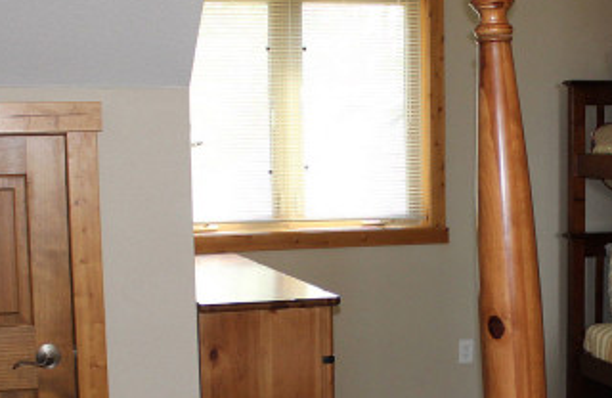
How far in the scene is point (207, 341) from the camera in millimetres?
3302

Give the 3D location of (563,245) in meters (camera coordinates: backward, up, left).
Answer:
(-5.80, -0.22, -1.23)

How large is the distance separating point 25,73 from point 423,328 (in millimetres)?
3167

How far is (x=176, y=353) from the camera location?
3.07 metres

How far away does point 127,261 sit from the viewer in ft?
9.92

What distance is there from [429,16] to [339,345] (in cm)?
156

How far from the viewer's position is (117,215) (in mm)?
3011

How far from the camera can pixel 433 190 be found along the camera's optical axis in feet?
18.7

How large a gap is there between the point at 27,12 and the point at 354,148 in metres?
3.05

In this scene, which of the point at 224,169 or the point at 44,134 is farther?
the point at 224,169

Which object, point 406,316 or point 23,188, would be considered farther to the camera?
point 406,316

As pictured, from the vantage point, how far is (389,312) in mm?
5676

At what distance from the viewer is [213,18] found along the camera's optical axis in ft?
18.1

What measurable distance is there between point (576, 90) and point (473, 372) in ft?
4.62

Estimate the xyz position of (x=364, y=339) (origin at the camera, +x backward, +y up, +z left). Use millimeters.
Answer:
(-5653, -650, -269)

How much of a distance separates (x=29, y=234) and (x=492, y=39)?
1486 millimetres

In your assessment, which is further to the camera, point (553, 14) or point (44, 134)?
point (553, 14)

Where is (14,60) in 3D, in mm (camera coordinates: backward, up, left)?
(-2882, 309, 654)

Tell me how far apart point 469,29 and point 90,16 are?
316 centimetres

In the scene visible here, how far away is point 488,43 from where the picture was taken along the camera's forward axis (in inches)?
75.1

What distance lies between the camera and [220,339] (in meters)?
3.31
